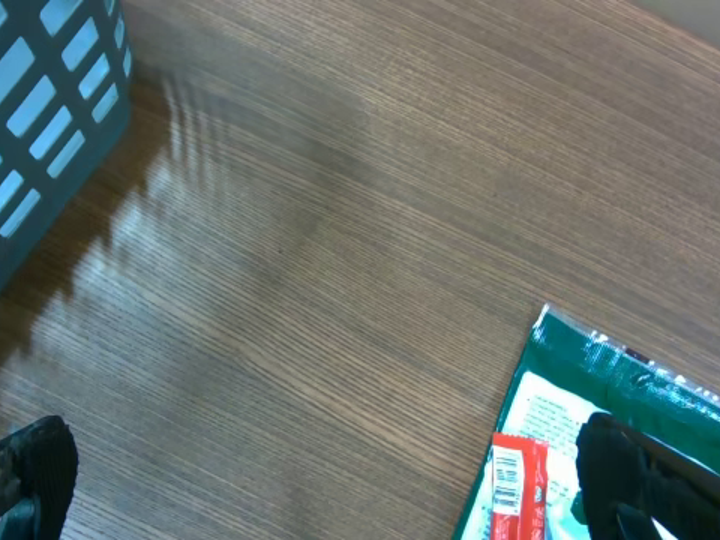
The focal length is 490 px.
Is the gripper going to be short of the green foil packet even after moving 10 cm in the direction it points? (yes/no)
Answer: Yes.
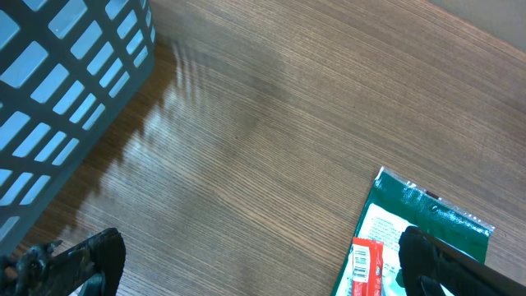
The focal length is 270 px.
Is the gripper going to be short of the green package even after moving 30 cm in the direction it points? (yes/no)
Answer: No.
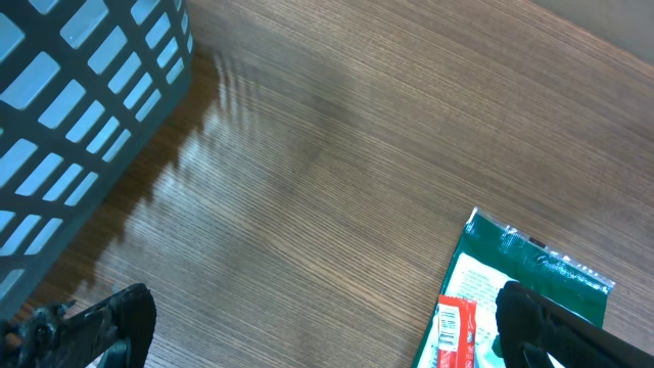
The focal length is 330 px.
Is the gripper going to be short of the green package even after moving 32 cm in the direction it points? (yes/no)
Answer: No.
